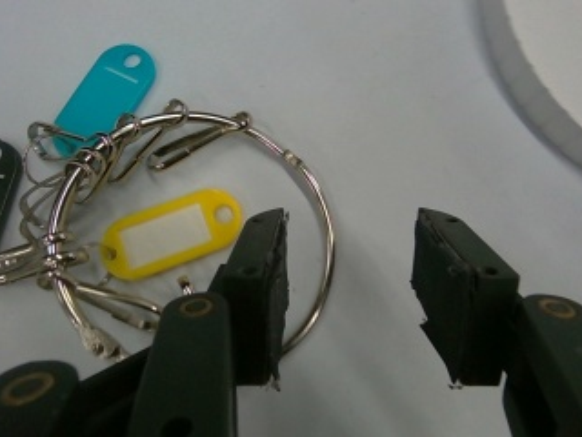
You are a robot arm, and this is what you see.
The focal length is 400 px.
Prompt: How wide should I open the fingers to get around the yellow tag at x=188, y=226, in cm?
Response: ~2.1 centimetres

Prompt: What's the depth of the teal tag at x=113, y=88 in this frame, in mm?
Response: ~141 millimetres

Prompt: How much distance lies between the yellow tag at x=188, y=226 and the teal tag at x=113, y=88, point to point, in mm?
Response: ~57 millimetres

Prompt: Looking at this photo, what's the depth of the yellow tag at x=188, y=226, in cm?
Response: ~13.5 centimetres

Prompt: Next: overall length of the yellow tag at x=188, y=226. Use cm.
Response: ~4.7 centimetres

